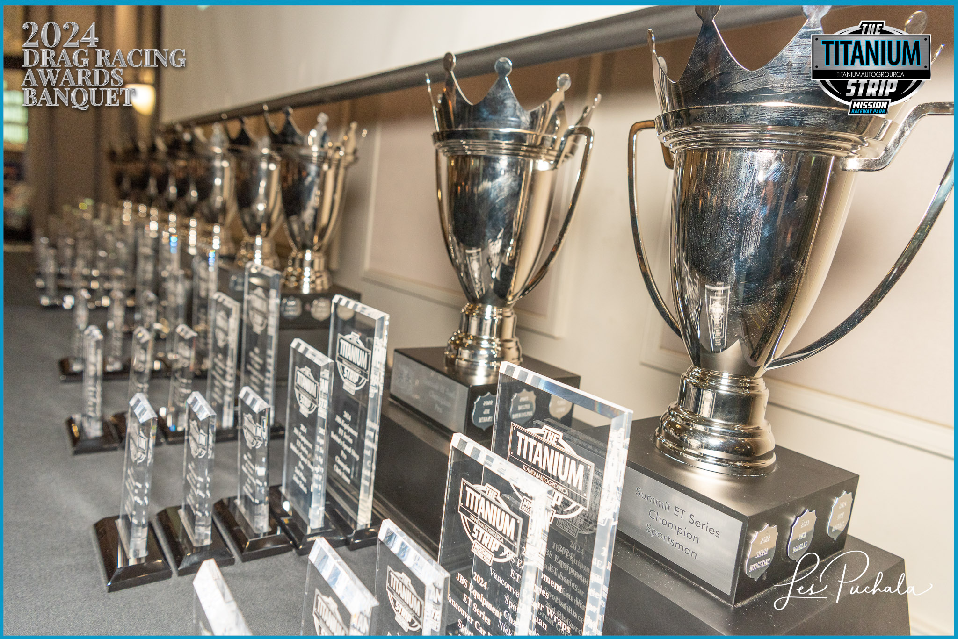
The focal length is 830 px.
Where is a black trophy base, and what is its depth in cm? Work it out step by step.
Location: (732, 516)
Edges: (623, 505), (847, 528)
Span in pixels = √((847 − 623)² + (528 − 505)²) = 225 px
True span ≈ 18.2 cm
Depth = focal length × true span ÷ span in pixels = 830 × 18.2 ÷ 225 = 67.1 cm
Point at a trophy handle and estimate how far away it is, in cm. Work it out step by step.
Location: (636, 223)
Edges: (634, 124), (676, 334)
Span in pixels = √((676 − 634)² + (334 − 124)²) = 214 px
True span ≈ 19.7 cm
Depth = focal length × true span ÷ span in pixels = 830 × 19.7 ÷ 214 = 76.4 cm
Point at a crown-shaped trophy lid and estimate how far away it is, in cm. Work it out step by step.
Location: (743, 82)
Edges: (654, 80), (923, 28)
Span in pixels = √((923 − 654)² + (80 − 28)²) = 274 px
True span ≈ 20.6 cm
Depth = focal length × true span ÷ span in pixels = 830 × 20.6 ÷ 274 = 62.4 cm
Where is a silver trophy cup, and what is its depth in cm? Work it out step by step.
Location: (499, 203)
Edges: (485, 373), (511, 62)
Span in pixels = √((511 − 485)² + (373 − 62)²) = 312 px
True span ≈ 34.9 cm
Depth = focal length × true span ÷ span in pixels = 830 × 34.9 ÷ 312 = 92.8 cm
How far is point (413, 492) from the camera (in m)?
0.93
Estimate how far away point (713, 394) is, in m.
0.72
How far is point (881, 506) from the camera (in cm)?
94.6
